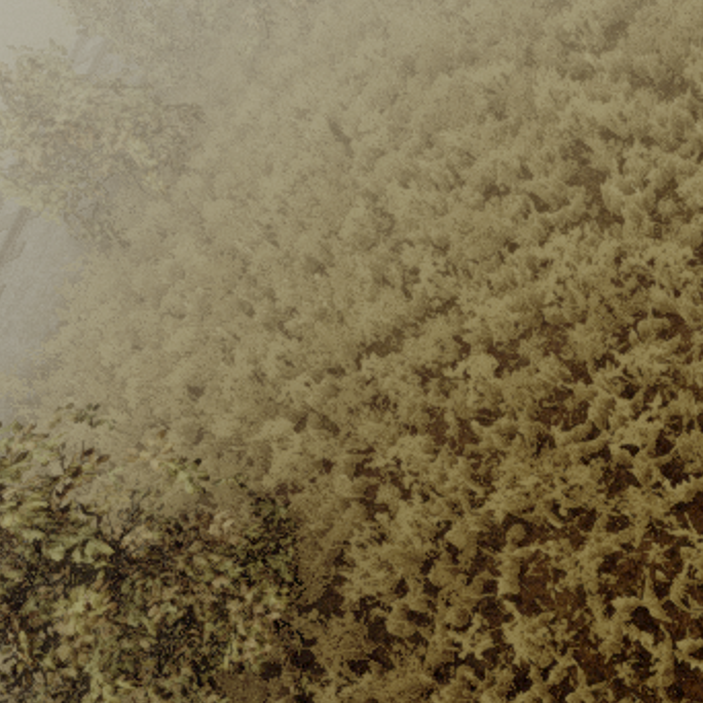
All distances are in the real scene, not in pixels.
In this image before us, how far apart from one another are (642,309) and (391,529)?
10.8ft

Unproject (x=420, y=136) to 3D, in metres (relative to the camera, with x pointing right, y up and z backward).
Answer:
(1.04, 3.11, -9.42)

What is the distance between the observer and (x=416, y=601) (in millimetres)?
6353

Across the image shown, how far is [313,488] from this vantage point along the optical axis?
24.6 feet

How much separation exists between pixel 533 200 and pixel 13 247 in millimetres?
11525

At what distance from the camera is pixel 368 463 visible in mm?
7580

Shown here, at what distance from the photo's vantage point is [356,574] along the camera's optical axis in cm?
643

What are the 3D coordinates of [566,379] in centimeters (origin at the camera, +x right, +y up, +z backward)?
(222, -29, -648)

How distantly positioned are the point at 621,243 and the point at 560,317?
1.00 meters

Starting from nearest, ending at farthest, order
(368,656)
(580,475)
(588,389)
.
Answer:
(580,475), (588,389), (368,656)

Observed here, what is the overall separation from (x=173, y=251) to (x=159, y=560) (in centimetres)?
657

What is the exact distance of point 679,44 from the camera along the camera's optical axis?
688cm

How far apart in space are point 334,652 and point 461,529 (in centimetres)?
159

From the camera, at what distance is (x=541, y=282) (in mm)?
6484

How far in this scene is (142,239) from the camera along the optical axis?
40.5 ft

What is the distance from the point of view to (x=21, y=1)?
25122 millimetres

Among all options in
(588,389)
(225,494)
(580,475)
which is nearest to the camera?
(580,475)

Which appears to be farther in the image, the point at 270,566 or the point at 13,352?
the point at 13,352

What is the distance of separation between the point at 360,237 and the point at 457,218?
167 cm

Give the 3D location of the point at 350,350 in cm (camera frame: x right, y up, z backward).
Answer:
(4, 2, -839)

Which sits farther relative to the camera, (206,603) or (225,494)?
(225,494)

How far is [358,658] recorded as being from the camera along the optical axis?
653cm
